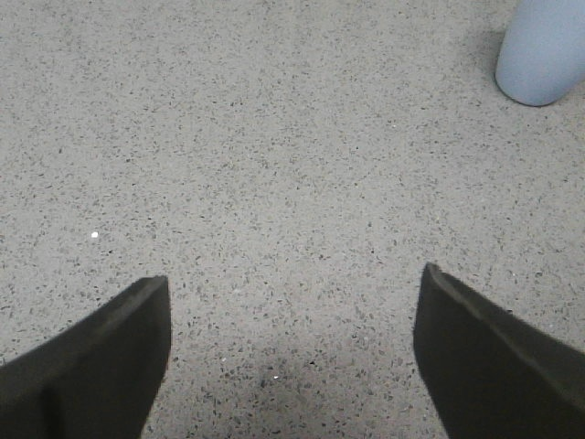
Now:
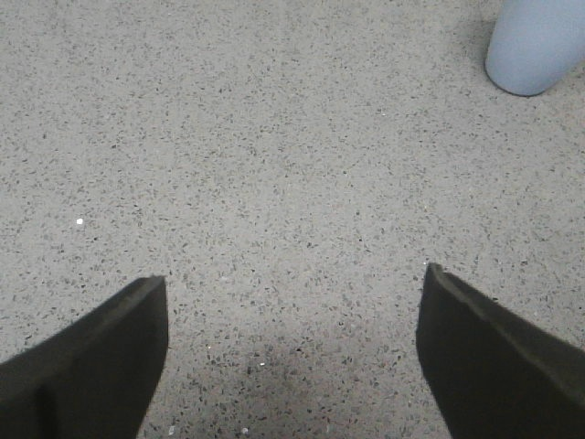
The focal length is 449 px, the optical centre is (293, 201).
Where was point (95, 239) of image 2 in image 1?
[110, 252]
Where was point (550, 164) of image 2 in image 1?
[563, 174]
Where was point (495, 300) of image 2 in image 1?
[510, 312]
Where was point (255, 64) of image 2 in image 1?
[266, 77]
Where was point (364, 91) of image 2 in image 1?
[374, 102]
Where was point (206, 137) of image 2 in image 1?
[218, 150]
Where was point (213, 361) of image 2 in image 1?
[227, 374]
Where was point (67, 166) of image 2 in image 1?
[82, 180]
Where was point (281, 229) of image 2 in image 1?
[293, 241]
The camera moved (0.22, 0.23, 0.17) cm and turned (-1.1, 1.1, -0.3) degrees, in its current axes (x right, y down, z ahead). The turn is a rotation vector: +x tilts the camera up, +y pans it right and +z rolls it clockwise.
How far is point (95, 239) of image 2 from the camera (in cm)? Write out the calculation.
Same point in image 1: (110, 252)
Lens distortion: small
With the camera's turn undone = (110, 252) rotated by (1.1, -1.1, 0.3) degrees = (100, 243)
Shift in x = 100 − 95 = 5 px, too small to triangulate
Depth by eye ≈ 27.6 cm
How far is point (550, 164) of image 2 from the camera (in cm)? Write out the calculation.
Same point in image 1: (563, 174)
Lens distortion: small
With the camera's turn undone = (563, 174) rotated by (1.1, -1.1, 0.3) degrees = (552, 167)
Shift in y = 167 − 164 = 3 px, too small to triangulate
Depth by eye ≈ 33.1 cm
